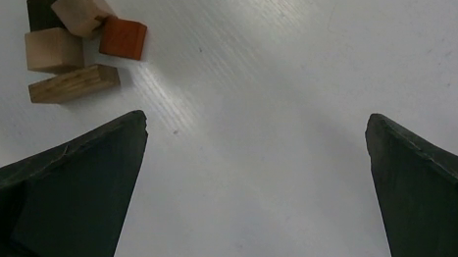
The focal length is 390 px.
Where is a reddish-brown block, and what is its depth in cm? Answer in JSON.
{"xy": [122, 40], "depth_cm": 30.3}
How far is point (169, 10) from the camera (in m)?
0.316
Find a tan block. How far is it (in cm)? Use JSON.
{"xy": [52, 50], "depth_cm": 29.3}
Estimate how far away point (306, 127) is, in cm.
29.4
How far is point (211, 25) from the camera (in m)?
0.310
